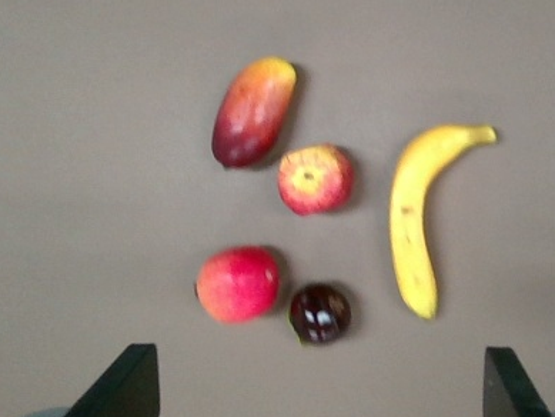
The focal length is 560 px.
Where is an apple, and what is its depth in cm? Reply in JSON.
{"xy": [317, 173], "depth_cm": 50.9}
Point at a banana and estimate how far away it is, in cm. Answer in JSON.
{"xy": [438, 146], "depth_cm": 51.5}
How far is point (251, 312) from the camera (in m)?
0.535
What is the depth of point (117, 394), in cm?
12.5
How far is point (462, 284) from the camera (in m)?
0.540
